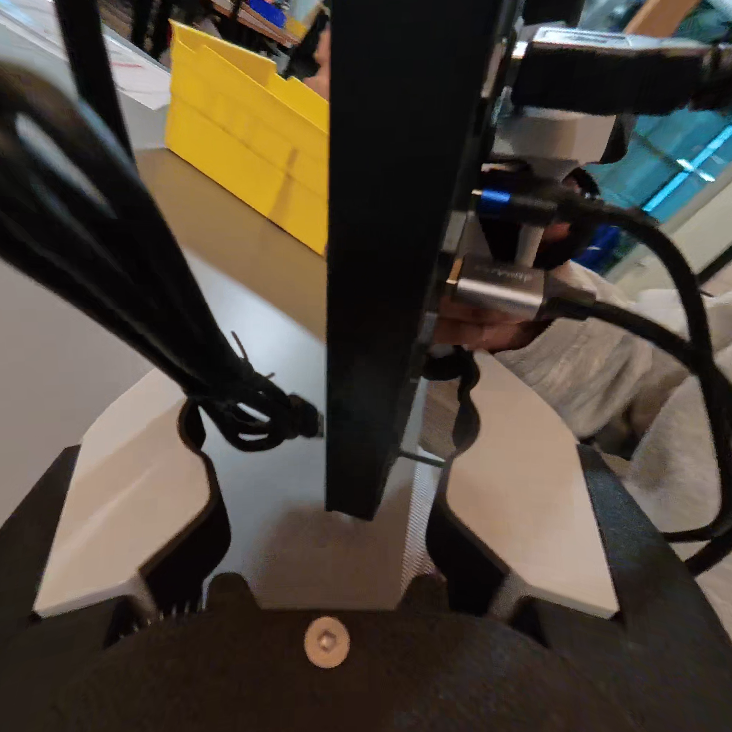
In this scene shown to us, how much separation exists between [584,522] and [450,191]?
0.204 feet

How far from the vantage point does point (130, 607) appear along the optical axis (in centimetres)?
5.6

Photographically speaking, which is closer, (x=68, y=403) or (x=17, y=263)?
(x=17, y=263)

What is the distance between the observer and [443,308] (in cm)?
17.3

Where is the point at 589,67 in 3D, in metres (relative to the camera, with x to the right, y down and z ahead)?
(0.037, -0.050, 0.071)

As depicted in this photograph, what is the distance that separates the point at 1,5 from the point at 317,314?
54.3cm

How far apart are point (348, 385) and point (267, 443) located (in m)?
0.03

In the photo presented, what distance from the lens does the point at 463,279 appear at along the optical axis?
99mm

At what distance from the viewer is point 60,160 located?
42mm

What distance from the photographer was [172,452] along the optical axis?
3.16 inches

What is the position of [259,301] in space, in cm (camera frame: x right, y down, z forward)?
(-8.4, -5.1, 29.7)

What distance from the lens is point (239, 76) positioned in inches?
13.50

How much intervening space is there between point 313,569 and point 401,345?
13.1cm

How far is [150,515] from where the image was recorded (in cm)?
6.7

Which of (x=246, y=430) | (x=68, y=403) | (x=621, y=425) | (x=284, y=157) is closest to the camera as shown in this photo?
(x=246, y=430)

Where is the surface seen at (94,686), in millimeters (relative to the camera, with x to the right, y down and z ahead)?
(-32, 38, 42)

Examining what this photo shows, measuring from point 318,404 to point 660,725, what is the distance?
21.5cm

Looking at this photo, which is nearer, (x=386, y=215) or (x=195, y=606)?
(x=386, y=215)

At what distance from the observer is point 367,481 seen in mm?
130

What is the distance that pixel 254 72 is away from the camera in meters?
0.48

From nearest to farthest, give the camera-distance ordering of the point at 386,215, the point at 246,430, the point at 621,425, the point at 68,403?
the point at 386,215 < the point at 246,430 < the point at 68,403 < the point at 621,425

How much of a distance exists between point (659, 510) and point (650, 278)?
385.5cm

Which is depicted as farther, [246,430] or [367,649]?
[246,430]
